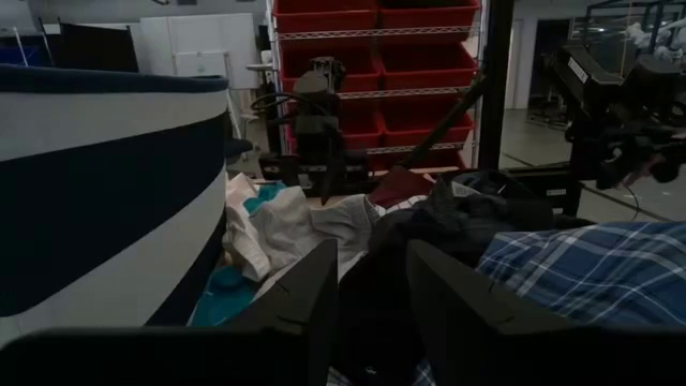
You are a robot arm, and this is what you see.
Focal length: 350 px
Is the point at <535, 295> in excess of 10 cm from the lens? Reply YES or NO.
YES
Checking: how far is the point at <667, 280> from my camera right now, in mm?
173 mm
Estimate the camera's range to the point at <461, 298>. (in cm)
7.1 cm
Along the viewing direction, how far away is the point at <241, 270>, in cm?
43.8 cm
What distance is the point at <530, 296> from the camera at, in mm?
228 mm
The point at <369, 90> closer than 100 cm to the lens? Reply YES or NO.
NO
